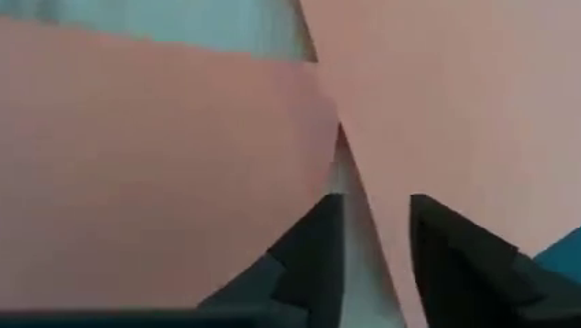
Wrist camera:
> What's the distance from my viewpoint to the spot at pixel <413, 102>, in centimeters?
14.4 centimeters
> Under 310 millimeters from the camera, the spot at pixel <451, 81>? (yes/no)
yes
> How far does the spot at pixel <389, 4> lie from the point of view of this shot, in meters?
0.142 meters
